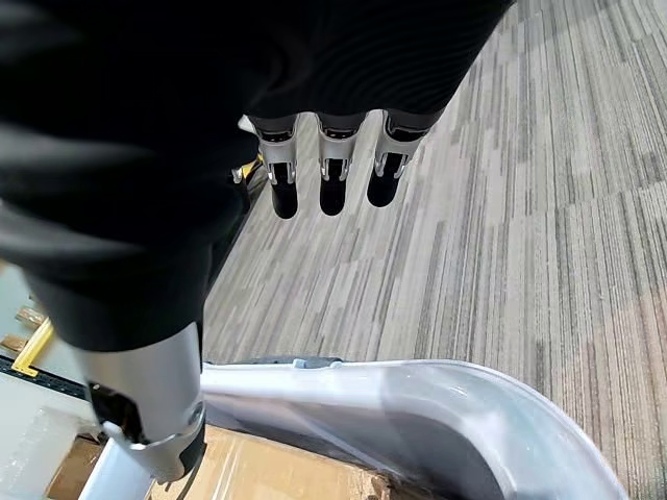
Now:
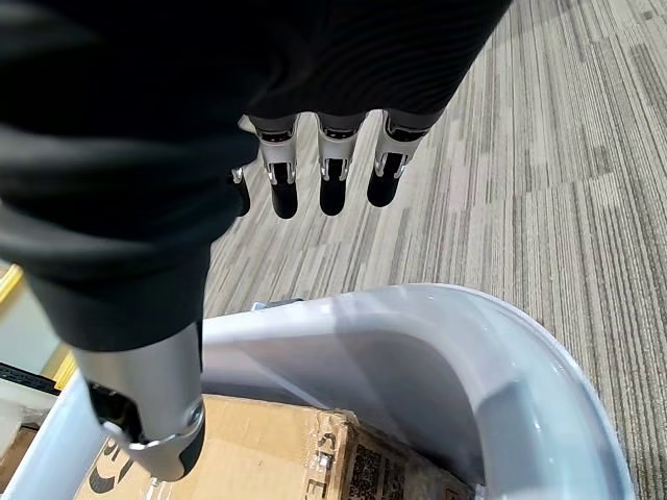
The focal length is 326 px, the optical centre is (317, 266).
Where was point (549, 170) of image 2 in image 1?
[594, 179]
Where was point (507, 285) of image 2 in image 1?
[552, 304]
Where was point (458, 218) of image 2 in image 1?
[495, 231]
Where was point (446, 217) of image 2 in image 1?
[483, 230]
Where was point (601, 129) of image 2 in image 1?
[649, 134]
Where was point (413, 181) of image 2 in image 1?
[446, 193]
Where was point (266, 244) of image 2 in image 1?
[299, 259]
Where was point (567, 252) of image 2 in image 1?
[617, 268]
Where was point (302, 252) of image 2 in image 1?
[335, 268]
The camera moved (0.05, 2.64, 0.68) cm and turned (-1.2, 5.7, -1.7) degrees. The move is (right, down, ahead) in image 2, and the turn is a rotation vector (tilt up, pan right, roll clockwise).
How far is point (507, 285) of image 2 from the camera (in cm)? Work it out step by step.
Match in image 1: (552, 304)
Lens distortion: small
Corrected for the turn = (552, 304) rotated by (1.2, -5.7, 1.7) degrees = (504, 301)
Parallax in y = 301 - 285 = 16 px
Pixels from centre = 301 - 266 = 35 px
Depth = (focal length * move down - pixels from centre * move ahead) / parallax = (326 * 2.64 - 35 * 0.68) / 16 = (860.64 - 23.8) / 16 = 836.84 / 16 = 52.3 cm
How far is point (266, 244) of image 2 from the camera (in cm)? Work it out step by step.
Match in image 1: (299, 259)
Lens distortion: small
Corrected for the turn = (299, 259) rotated by (1.2, -5.7, 1.7) degrees = (266, 251)
Parallax in y = 251 - 244 = 7 px, too small to triangulate
Depth: about 112.8 cm
